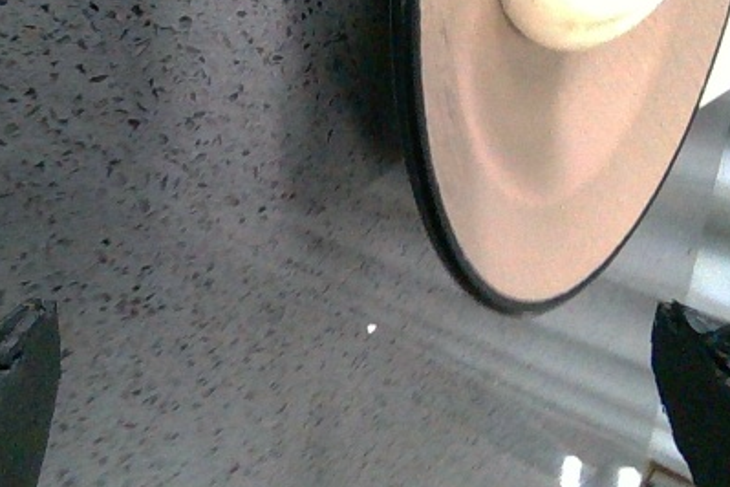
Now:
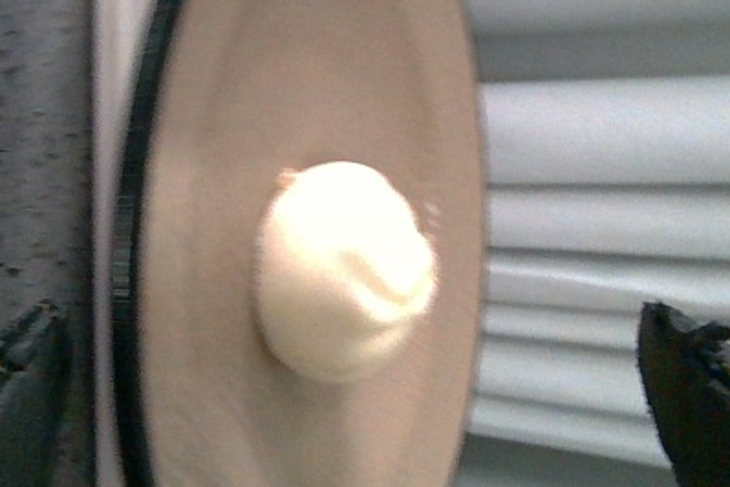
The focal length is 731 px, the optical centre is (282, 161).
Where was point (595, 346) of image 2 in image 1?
out of view
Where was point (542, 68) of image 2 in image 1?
out of view
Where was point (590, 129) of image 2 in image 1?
out of view
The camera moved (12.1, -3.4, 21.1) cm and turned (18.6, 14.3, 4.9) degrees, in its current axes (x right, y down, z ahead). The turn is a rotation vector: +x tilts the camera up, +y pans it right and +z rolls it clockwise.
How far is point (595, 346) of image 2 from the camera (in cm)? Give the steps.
In image 1: out of view, so can't triangulate
Depth by eye: about 40.2 cm
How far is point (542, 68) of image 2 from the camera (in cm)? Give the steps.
In image 1: out of view, so can't triangulate
Depth by eye: about 44.8 cm
